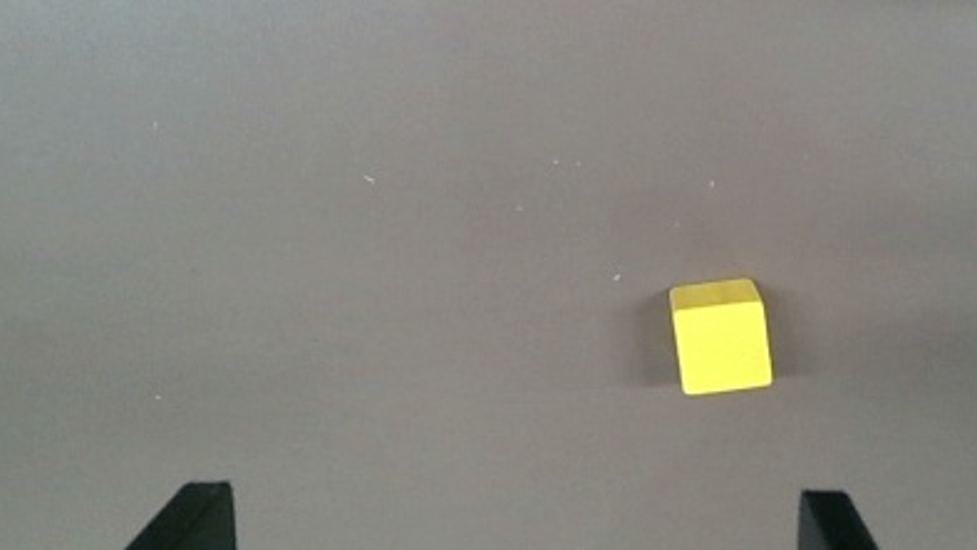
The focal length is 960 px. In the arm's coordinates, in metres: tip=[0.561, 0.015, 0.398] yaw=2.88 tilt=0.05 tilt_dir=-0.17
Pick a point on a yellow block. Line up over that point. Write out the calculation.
Yellow block: pixel (717, 320)
Where the gripper would land: (595, 184)
Offset right in the picture ≈ 0.067 m
Offset up in the picture ≈ -0.068 m
Picture right, in the arm's axes = (cos(yaw), sin(yaw)) = (cos(2.88), sin(2.88)) = (-0.966, 0.259)
Picture up, in the arm's axes = (-sin(yaw), cos(yaw)) = (-0.259, -0.966)
Move = offset right * picture right + offset up * picture up = 0.067 * (-0.966, 0.259) + (-0.068) * (-0.259, -0.966) = (-0.047, 0.083) m
Goal = tip + move = (0.561, 0.015) + (-0.047, 0.083) = (0.514, 0.098) m
Length of the move = sqrt((-0.047)^2 + 0.083^2) = 0.095 m
Lined up already (within 0.02 m)? 0.095 >= 0.02, so no
